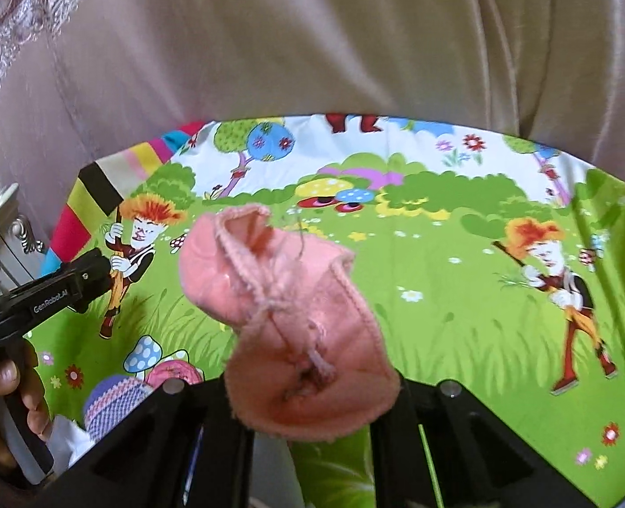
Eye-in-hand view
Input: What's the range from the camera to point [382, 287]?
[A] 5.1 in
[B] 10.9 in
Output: [B] 10.9 in
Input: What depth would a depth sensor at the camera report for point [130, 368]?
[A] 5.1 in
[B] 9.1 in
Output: [B] 9.1 in
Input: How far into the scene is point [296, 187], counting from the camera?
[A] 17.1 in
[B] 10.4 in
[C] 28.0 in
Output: [A] 17.1 in
